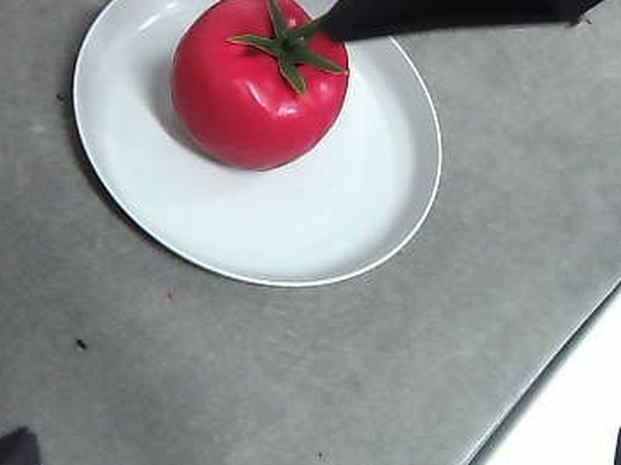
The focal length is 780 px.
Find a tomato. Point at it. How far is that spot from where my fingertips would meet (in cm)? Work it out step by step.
Where the fingertips would meet: pixel (336, 445), depth ≈ 12.3 cm
Tomato: pixel (258, 78), depth ≈ 33.6 cm
Ahead = object depth − fingertip depth = 33.6 − 12.3 = 21.3 cm
Right of the fingertips ≈ -3.2 cm
Down from the fingertips ≈ -10.8 cm
Distance = √(ahead² + right² + down²) = √(21.3² + (-3.2)² + (-10.8)²) = 24.1 cm
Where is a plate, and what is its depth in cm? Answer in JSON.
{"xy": [314, 222], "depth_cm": 38.8}
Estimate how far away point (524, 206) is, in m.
0.443
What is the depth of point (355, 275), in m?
0.373
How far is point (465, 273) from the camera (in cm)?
41.1
